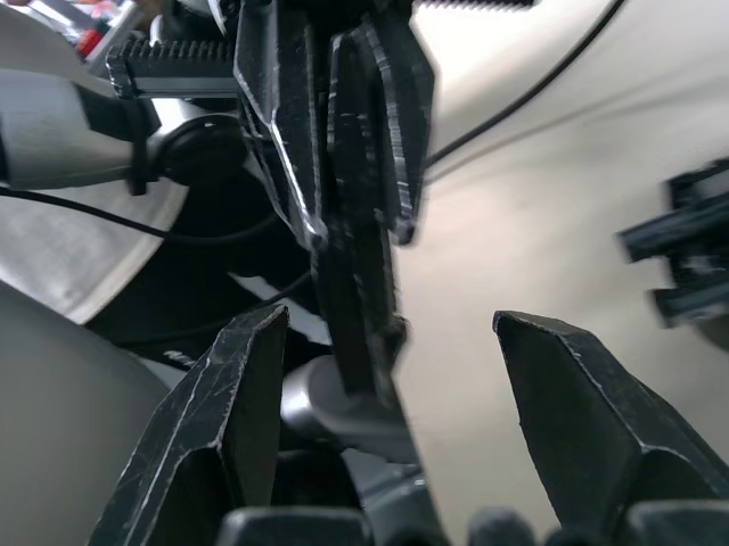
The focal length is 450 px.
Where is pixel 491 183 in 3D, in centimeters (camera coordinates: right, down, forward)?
(7.3, -5.5, 27.0)

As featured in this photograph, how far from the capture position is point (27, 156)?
245 mm

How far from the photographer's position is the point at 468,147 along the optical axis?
293 millimetres

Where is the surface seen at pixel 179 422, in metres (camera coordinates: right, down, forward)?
(-0.027, 0.021, 0.063)

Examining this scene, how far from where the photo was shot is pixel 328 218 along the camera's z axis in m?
0.081

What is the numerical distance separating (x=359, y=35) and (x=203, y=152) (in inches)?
8.79

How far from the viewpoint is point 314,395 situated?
424mm

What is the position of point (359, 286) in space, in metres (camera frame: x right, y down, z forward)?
(-0.002, 0.002, 0.084)

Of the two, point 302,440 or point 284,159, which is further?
point 302,440

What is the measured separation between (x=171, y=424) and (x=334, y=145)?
0.055m

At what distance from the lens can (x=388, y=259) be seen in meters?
0.087

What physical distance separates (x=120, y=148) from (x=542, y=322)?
0.285 meters

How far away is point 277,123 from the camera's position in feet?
0.274

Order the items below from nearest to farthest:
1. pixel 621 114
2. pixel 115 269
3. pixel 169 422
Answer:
pixel 169 422, pixel 621 114, pixel 115 269

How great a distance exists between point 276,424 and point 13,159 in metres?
0.255

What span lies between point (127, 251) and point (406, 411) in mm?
565

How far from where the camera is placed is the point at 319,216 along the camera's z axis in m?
0.080

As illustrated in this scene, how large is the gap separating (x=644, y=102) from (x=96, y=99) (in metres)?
0.313

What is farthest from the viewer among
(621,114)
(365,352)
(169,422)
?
(621,114)

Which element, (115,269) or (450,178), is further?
(115,269)

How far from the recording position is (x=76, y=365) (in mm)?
250

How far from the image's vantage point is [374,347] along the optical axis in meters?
0.087

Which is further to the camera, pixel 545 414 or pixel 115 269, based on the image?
pixel 115 269
